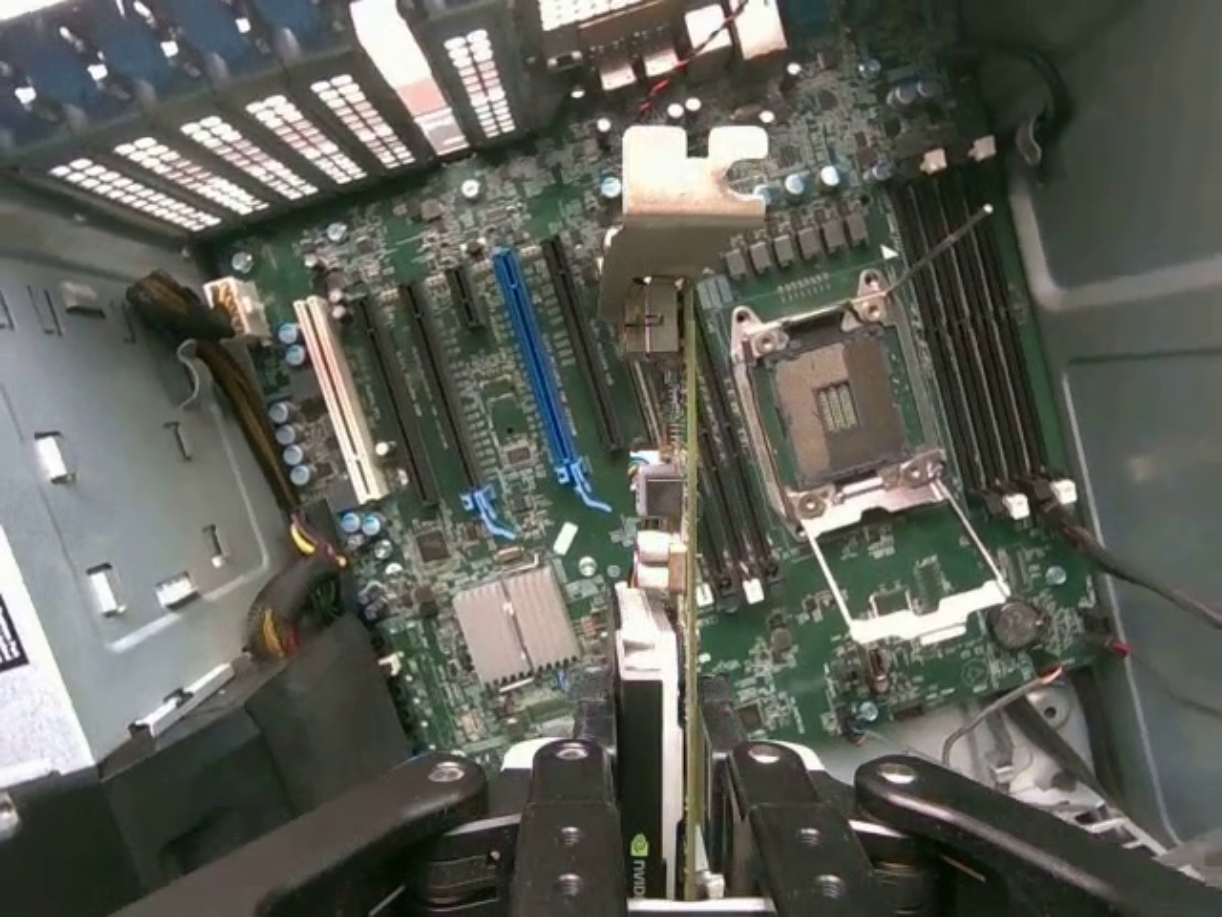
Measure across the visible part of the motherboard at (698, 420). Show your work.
True size ≈ 30.7 cm
Opposite edges: (342, 536), (1029, 313)
Size in the image = √((1029 - 342)² + (536 - 313)²) = 722 px
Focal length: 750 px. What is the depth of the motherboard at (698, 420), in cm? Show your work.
Depth = focal length × true size / size in the image = 750 × 30.7 / 722 = 31.9 cm
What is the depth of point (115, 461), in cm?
22.6
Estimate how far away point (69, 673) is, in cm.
18.5
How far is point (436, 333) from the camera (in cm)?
31.5
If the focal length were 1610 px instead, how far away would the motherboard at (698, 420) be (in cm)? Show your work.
Depth = focal length × true size / size in the image = 1610 × 30.7 / 722 = 68.5 cm
